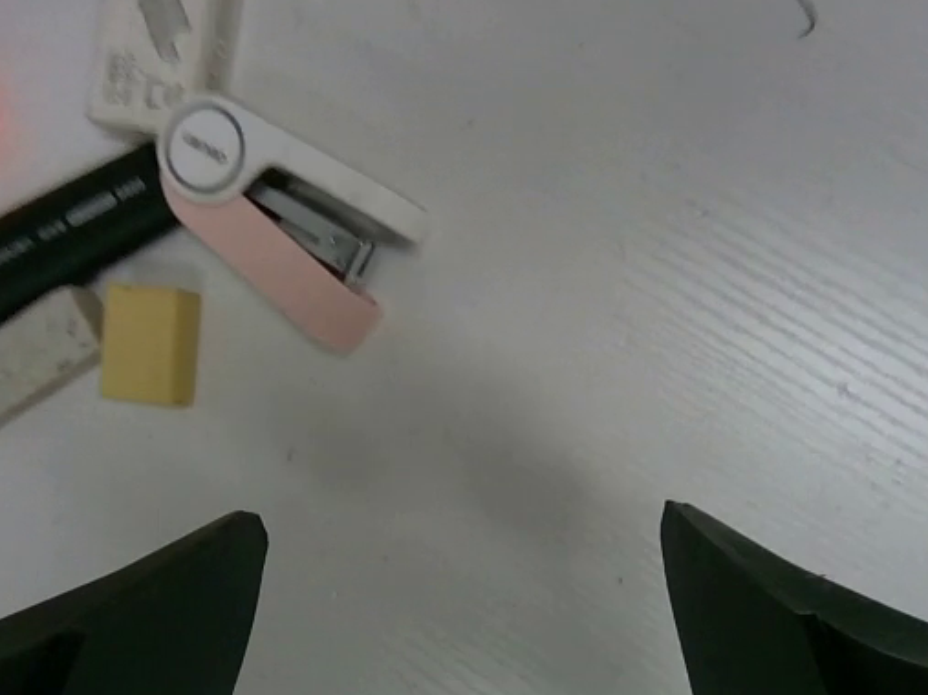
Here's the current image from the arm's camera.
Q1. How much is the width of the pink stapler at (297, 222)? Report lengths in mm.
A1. 35 mm.

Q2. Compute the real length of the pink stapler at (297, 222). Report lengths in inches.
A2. 2.2 in.

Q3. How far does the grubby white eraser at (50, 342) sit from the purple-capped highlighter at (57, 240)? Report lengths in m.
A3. 0.028 m.

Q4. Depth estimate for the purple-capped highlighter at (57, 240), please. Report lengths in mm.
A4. 192 mm.

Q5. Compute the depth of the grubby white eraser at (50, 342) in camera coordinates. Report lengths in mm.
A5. 197 mm.

